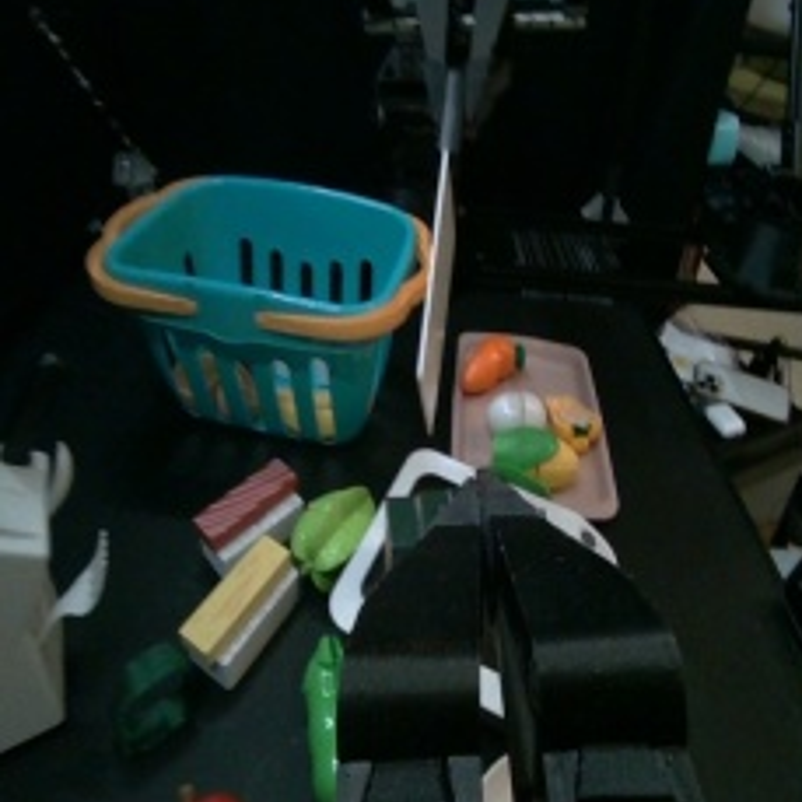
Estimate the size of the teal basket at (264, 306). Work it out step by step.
True size ≈ 23.5 cm
Edges: (90, 263), (390, 332)
Size in the image = sqrt((390 - 90)^2 + (332 - 263)^2) = 308 px
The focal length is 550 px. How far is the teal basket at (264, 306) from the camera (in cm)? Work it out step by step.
Depth = focal length * true size / size in the image = 550 * 23.5 / 308 = 42.0 cm
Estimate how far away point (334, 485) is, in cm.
46.8
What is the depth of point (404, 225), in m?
0.50
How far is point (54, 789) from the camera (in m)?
0.29
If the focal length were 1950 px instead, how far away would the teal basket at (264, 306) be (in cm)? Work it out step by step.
Depth = focal length * true size / size in the image = 1950 * 23.5 / 308 = 148.8 cm
